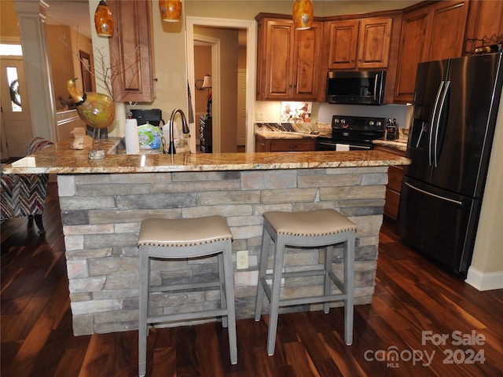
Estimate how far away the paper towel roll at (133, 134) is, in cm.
236.1
